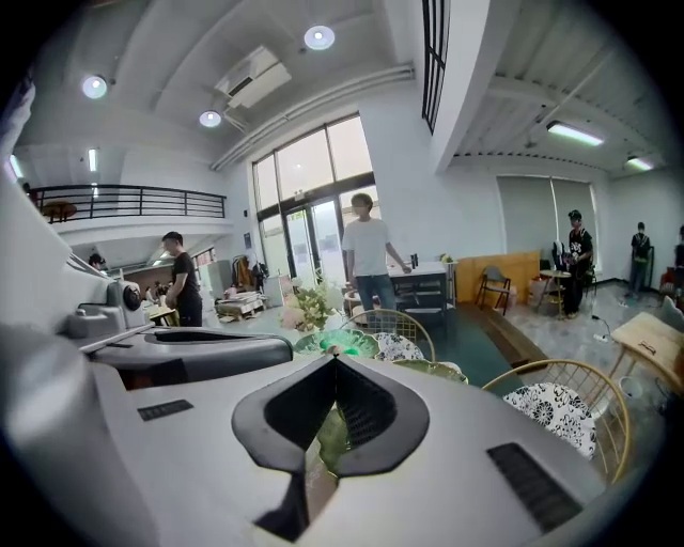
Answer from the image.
Prompt: I'd like the distance from the camera to point 436,138.
Response: 1.86 meters.

Prompt: Need depth of point 409,186 from the camera.
Response: 2.72 meters.

Prompt: Would you say point 304,162 or point 382,205 is farther from the camera?
Response: Point 304,162.

Prompt: i need the depth for point 345,209
Response: 3.55 meters.

Prompt: Please tell me the depth of point 292,220 as seen from the camera.
Response: 3.99 meters.

Prompt: How far does point 431,167 lie from the point of view of this shot?
Response: 2.49 meters.

